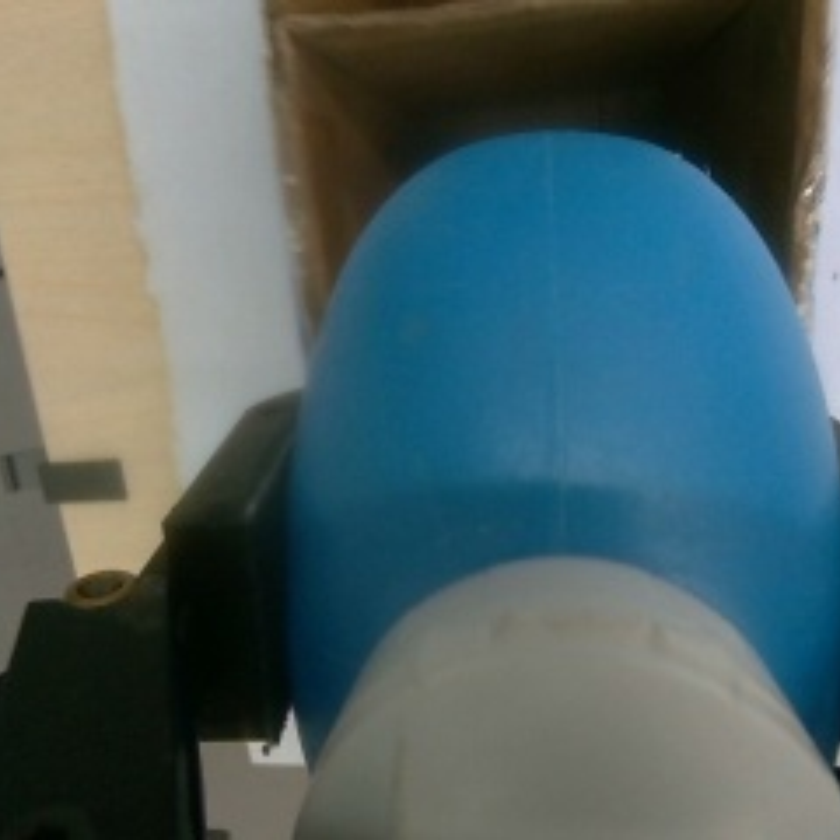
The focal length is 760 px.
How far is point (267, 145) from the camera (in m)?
0.31
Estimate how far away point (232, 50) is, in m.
0.30
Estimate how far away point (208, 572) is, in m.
0.07
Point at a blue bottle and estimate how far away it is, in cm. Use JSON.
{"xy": [565, 407], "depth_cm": 7.1}
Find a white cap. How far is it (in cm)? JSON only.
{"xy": [565, 712], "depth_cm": 5.0}
